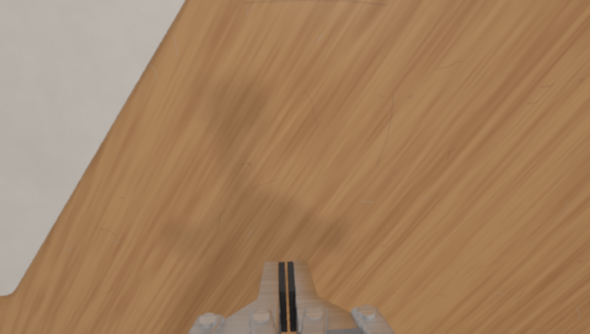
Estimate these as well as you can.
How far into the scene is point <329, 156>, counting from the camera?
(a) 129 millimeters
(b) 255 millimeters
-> b
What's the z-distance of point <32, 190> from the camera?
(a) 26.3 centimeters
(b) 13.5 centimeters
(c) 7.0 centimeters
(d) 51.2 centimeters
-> a
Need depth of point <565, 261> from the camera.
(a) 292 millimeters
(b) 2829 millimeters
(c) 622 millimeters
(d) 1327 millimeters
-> a
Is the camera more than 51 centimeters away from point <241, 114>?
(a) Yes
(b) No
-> b
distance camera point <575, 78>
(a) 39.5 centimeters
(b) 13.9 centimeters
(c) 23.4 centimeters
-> c
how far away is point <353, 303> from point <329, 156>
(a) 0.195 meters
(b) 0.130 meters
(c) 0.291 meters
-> b
